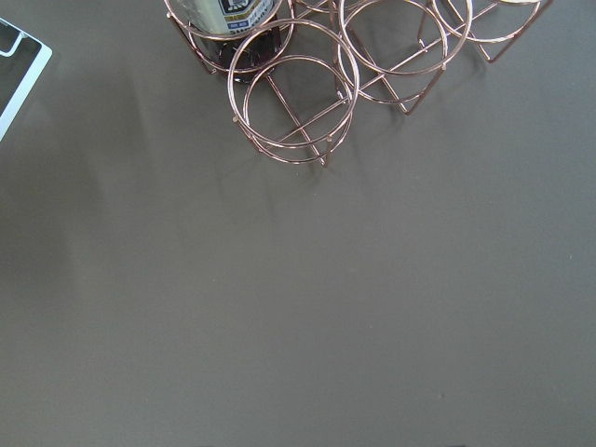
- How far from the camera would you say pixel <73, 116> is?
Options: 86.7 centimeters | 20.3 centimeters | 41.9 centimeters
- 41.9 centimeters
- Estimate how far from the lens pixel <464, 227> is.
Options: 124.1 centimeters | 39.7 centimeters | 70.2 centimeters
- 39.7 centimeters
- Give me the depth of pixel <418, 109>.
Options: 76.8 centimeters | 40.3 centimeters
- 40.3 centimeters
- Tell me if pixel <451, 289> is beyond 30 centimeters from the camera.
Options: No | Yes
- Yes
